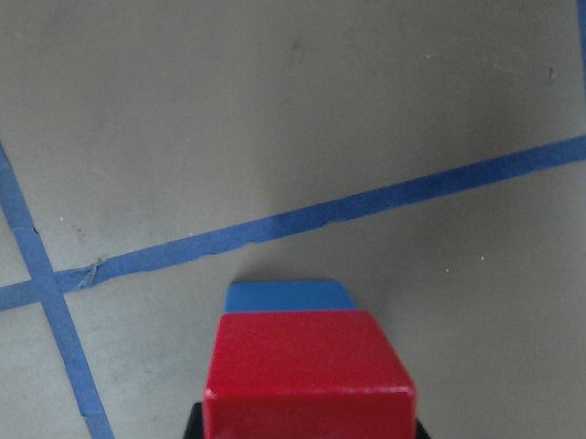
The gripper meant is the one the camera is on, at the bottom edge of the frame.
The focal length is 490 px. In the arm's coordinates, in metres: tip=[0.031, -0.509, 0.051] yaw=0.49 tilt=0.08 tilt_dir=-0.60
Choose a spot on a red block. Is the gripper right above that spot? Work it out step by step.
Red block: at (308, 408)
Going straight down, the gripper lands at: (284, 356)
Error right in the image: about -0.002 m
Error up in the image: about 0.028 m, after correcting for the viewing angle (in raw pixels, the point is below the landing spot)
Image right, in the arm's axes = (cos(yaw), sin(yaw)) = (cos(0.49), sin(0.49)) = (0.882, 0.471)
Image up, in the arm's axes = (-sin(yaw), cos(yaw)) = (-0.471, 0.882)
Move = error right * image right + error up * image up = -0.002 * (0.882, 0.471) + 0.028 * (-0.471, 0.882) = (-0.015, 0.024) m
New position = tip + move = (0.031, -0.509) + (-0.015, 0.024) = (0.016, -0.485) m
Distance to move = sqrt((-0.015)^2 + 0.024^2) = 0.028 m
Lined up (within 0.02 m)? 0.028 >= 0.02, so no
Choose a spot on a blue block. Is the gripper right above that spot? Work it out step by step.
Blue block: at (287, 295)
Going straight down, the gripper lands at: (284, 356)
Error right in the image: about 0.000 m
Error up in the image: about 0.034 m
Image right, in the arm's axes = (cos(yaw), sin(yaw)) = (cos(0.49), sin(0.49)) = (0.882, 0.471)
Image up, in the arm's axes = (-sin(yaw), cos(yaw)) = (-0.471, 0.882)
Move = error right * image right + error up * image up = 0.000 * (0.882, 0.471) + 0.034 * (-0.471, 0.882) = (-0.016, 0.030) m
New position = tip + move = (0.031, -0.509) + (-0.016, 0.030) = (0.015, -0.479) m
Distance to move = sqrt((-0.016)^2 + 0.030^2) = 0.034 m
Lined up (within 0.02 m)? 0.034 >= 0.02, so no
